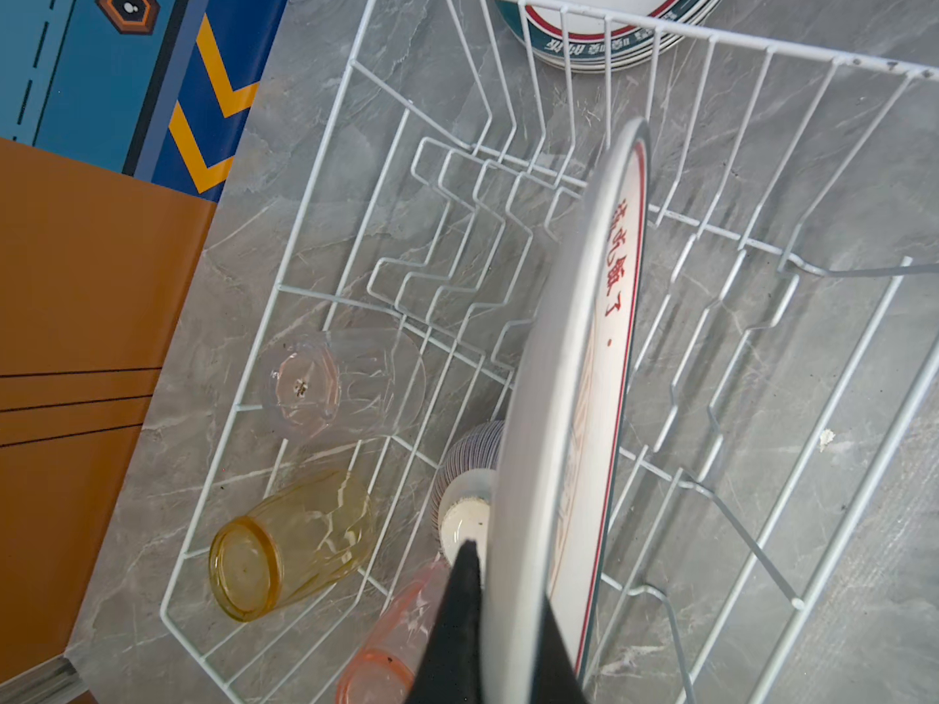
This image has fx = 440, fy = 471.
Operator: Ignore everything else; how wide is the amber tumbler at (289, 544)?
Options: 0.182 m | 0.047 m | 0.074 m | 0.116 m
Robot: 0.074 m
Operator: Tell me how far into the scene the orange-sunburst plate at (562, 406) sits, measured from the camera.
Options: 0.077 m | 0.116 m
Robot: 0.077 m
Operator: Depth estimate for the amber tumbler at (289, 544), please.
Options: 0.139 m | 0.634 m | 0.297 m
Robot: 0.297 m
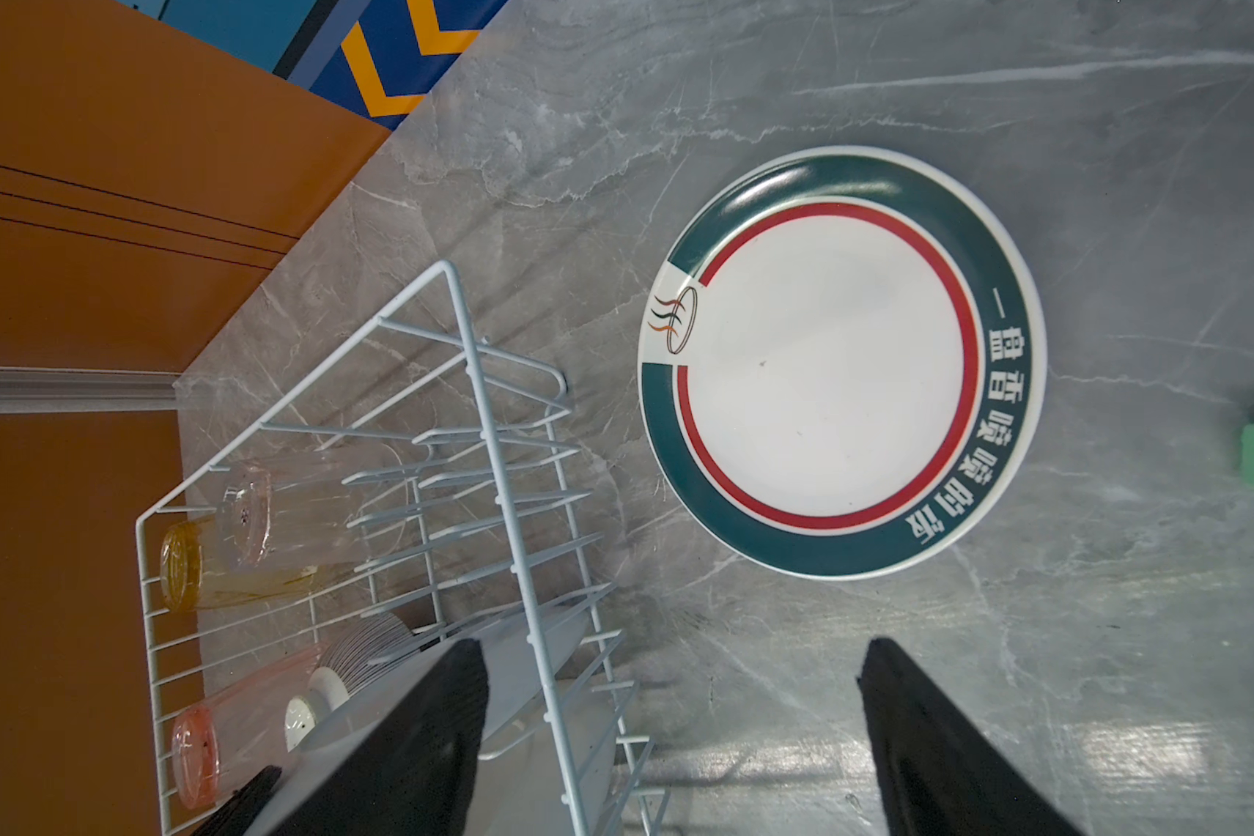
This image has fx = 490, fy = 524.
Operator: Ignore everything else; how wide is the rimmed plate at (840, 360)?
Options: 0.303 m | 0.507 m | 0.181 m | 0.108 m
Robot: 0.181 m
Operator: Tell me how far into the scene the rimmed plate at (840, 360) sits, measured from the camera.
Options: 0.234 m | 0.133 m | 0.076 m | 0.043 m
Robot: 0.234 m
